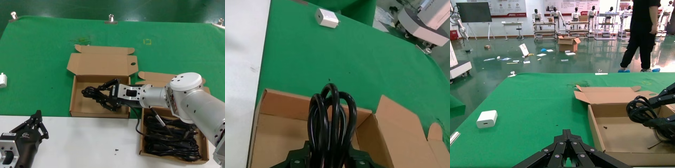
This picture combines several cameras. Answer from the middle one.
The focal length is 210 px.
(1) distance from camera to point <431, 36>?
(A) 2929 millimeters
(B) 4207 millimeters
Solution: A
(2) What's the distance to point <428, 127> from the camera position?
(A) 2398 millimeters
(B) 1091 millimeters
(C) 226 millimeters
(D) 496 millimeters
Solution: D
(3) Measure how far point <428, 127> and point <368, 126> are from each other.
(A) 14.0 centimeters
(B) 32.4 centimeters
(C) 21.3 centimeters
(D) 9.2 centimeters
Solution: C
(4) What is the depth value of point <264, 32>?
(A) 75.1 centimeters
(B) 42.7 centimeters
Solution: B
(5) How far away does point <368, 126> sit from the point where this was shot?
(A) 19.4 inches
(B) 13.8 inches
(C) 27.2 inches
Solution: B
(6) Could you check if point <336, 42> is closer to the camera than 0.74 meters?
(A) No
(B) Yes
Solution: B
